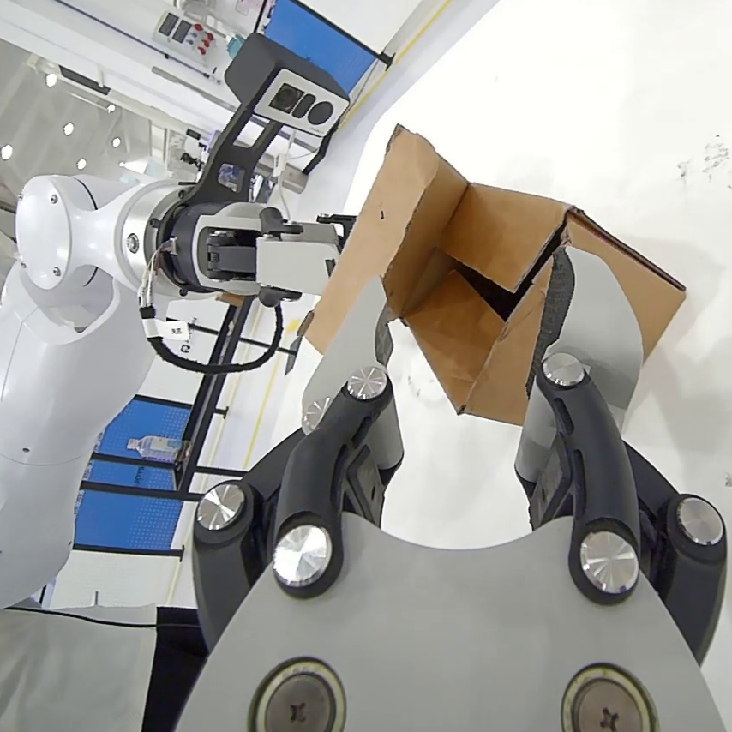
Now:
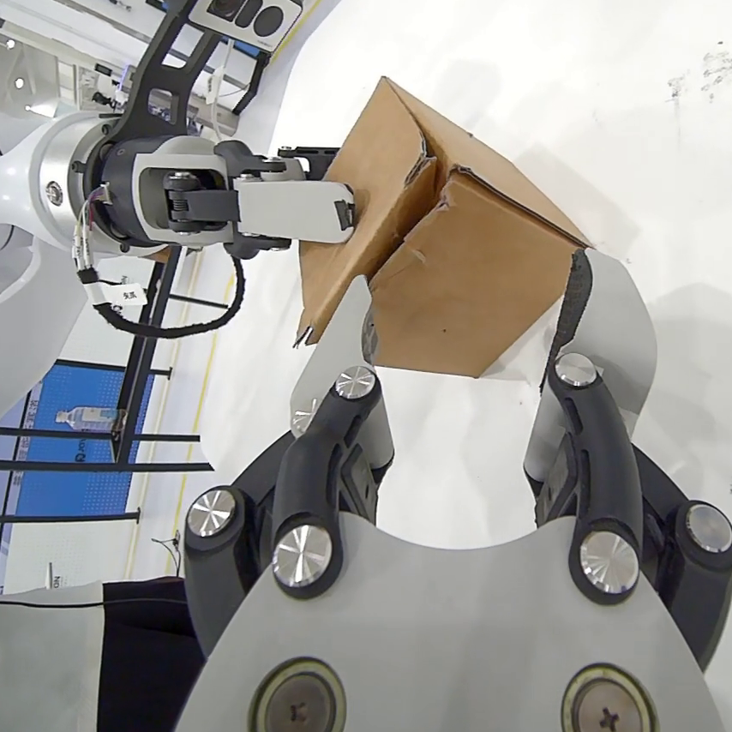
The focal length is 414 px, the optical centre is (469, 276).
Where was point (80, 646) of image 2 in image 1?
[131, 665]
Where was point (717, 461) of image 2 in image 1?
[715, 461]
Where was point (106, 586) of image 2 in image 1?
[160, 610]
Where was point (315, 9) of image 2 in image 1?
[381, 83]
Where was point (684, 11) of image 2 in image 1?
[690, 109]
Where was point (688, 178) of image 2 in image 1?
[692, 239]
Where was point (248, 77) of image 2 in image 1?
[317, 142]
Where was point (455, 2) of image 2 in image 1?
[510, 92]
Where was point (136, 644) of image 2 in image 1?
[183, 669]
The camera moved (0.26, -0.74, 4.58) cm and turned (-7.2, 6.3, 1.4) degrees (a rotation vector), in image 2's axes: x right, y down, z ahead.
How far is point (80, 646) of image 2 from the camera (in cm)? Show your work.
Same point in image 1: (131, 665)
Lens distortion: too large to triangulate
Depth by eye ≈ 54.3 cm
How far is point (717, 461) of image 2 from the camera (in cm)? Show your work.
Same point in image 1: (715, 461)
Lens distortion: too large to triangulate
Depth by eye ≈ 11.4 cm
